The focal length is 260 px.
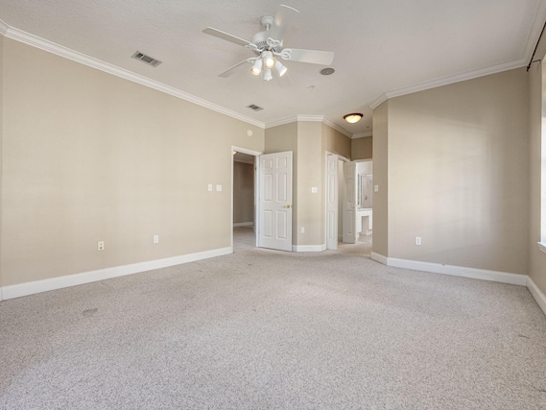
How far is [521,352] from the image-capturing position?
5.77 feet

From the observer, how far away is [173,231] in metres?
4.06

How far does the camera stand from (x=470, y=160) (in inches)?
138

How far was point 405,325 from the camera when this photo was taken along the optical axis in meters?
2.11

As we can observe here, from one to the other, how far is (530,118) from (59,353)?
506 centimetres

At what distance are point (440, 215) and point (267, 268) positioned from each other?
261 centimetres

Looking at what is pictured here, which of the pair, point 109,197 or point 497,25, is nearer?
point 497,25

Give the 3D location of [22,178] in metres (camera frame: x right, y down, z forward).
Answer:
(-2.62, -0.28, 2.62)

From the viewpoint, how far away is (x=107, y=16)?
2.41 meters

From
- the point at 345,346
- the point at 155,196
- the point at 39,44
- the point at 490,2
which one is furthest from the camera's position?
the point at 155,196

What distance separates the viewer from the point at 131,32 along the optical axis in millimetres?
2628

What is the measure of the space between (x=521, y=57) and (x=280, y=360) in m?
4.26

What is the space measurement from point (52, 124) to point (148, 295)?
219 cm

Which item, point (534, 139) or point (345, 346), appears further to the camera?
point (534, 139)

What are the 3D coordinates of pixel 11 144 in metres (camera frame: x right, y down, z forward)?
(-2.67, -0.62, 2.55)

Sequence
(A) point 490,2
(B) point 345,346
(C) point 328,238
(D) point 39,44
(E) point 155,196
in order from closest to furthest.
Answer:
(B) point 345,346 → (A) point 490,2 → (D) point 39,44 → (E) point 155,196 → (C) point 328,238

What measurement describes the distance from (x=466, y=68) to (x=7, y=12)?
5092mm

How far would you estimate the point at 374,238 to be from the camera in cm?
450

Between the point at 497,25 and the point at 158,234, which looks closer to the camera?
the point at 497,25

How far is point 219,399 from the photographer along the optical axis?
1281mm

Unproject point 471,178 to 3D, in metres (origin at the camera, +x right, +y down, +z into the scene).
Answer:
(2.66, -0.36, 3.51)

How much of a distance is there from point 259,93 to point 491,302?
397cm

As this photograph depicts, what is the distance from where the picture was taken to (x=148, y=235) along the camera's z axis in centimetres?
373
